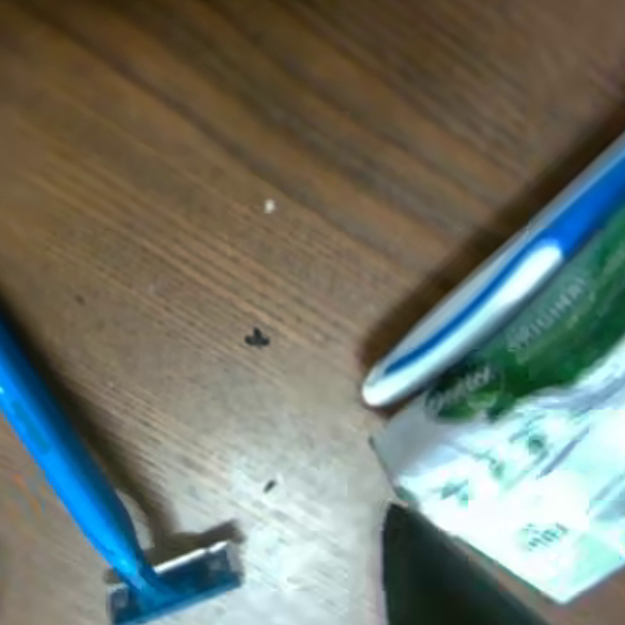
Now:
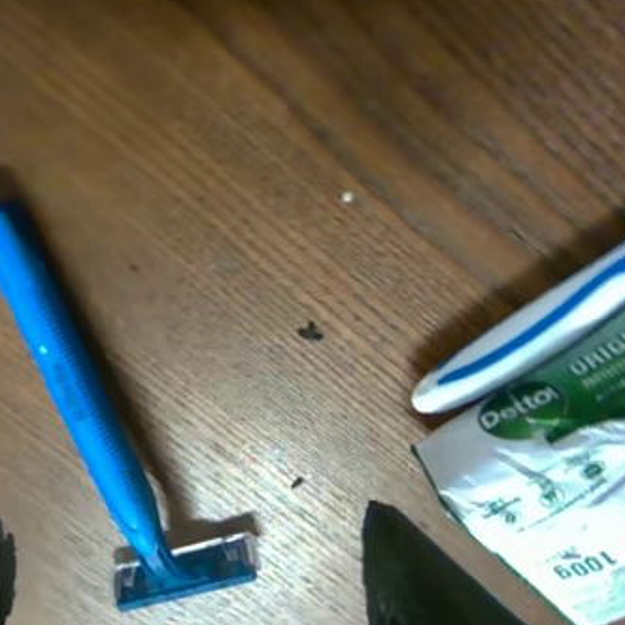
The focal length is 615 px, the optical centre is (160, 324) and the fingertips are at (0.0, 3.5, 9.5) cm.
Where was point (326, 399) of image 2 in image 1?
[283, 402]
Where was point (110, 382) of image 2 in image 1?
[73, 411]
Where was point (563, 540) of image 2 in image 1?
[520, 515]
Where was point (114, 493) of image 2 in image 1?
[88, 519]
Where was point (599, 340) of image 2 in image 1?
[530, 315]
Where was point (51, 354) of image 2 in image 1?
[8, 392]
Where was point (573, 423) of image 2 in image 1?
[509, 401]
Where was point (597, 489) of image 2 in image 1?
[542, 462]
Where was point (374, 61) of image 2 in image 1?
[270, 71]
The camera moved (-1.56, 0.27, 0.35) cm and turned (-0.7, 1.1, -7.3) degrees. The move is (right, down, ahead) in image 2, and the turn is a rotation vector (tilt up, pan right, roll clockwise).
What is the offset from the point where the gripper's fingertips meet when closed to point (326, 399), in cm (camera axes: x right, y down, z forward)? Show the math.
In image 1: (283, 402)
Lens distortion: small
Without the rotation = (283, 402) rotated by (0.7, -1.1, 7.3) degrees = (260, 408)
Disparity in x = 260 - 326 = -66 px
Pixels from centre = 260 - 160 = 100 px
Depth = (focal length · move right - pixels from centre · move ahead) / disparity = (615 · (-1.56) - 100 · 0.35) / (-66) = (-959.4 - 35) / (-66) = -994.4 / (-66) = 15.1 cm
Right of the camera = (x - centre x) · depth / focal length = (326 - 160) · 15.1 / 615 = 4.1 cm
Down from the camera = (y - centre y) · depth / focal length = (399 - 324) · 15.1 / 615 = 1.8 cm
From the fingertips = (right, down, depth) - fingertips = (4.1, 1.8, 15.1) - (0.0, 3.5, 9.5) = (4.1, -1.7, 5.6) cm
Would the fingertips close on that exact spot? no
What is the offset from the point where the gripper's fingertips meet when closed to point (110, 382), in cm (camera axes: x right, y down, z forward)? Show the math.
In image 1: (73, 411)
Lens distortion: small
Without the rotation = (73, 411) rotated by (0.7, -1.1, 7.3) degrees = (51, 391)
Disparity in x = 51 - 110 = -59 px
Pixels from centre = 51 - 160 = -109 px
Depth = (focal length · move right - pixels from centre · move ahead) / disparity = (615 · (-1.56) - (-109) · 0.35) / (-59) = (-959.4 - (-38.15)) / (-59) = -921.25 / (-59) = 15.6 cm
Right of the camera = (x - centre x) · depth / focal length = (110 - 160) · 15.6 / 615 = -1.3 cm
Down from the camera = (y - centre y) · depth / focal length = (382 - 324) · 15.6 / 615 = 1.5 cm
From the fingertips = (right, down, depth) - fingertips = (-1.3, 1.5, 15.6) - (0.0, 3.5, 9.5) = (-1.3, -2.0, 6.1) cm
Would the fingertips close on that exact spot? no
